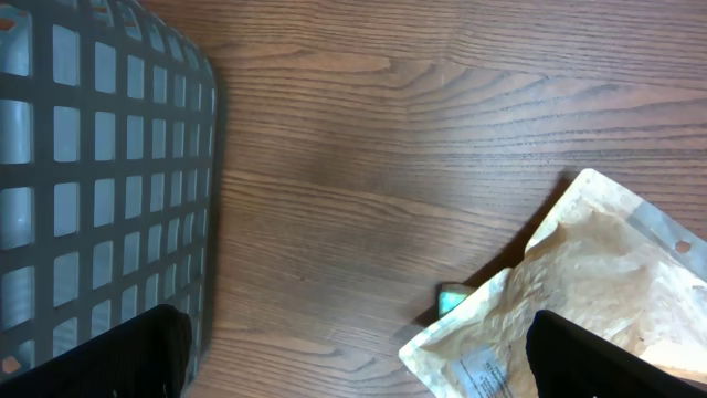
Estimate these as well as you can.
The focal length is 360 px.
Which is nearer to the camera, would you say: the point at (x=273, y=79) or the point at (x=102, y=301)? The point at (x=102, y=301)
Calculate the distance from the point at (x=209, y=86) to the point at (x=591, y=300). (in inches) 13 in
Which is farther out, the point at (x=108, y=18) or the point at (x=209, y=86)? The point at (x=209, y=86)
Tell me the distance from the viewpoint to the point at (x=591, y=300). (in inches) 9 in
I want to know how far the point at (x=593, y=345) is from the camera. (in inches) 3 in
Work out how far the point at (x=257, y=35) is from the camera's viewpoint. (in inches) 13 in
